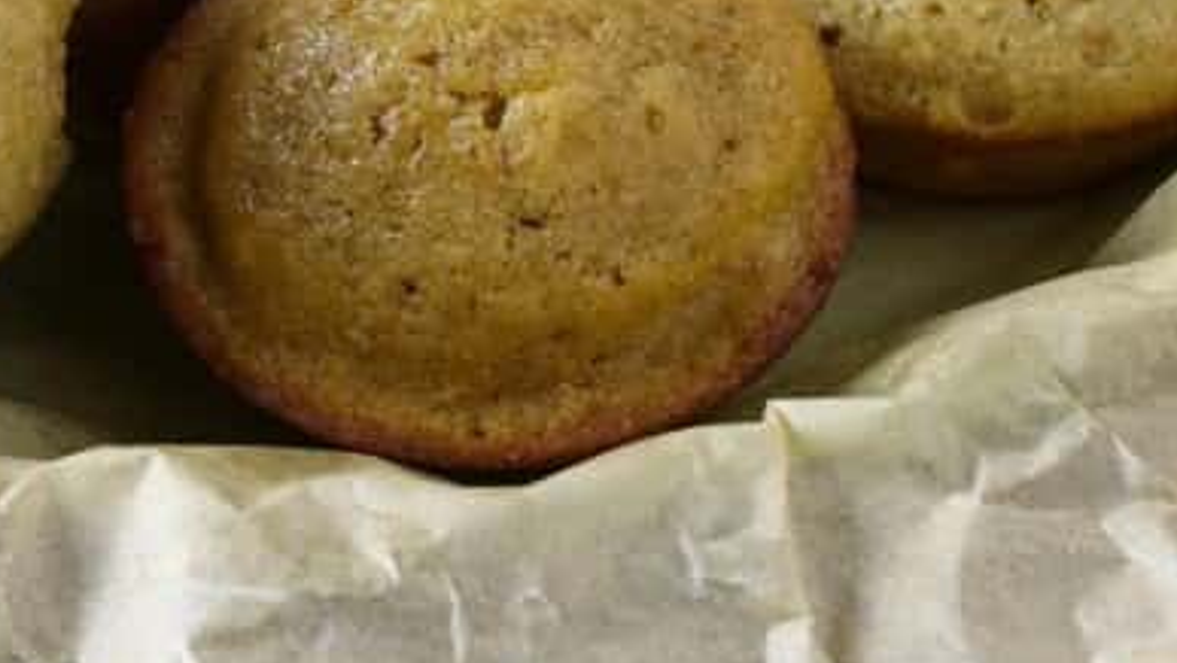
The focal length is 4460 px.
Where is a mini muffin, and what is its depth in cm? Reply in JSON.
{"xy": [491, 174], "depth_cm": 36.0}
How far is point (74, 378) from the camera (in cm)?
38.2
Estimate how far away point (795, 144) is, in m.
0.37
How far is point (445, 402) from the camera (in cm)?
36.1
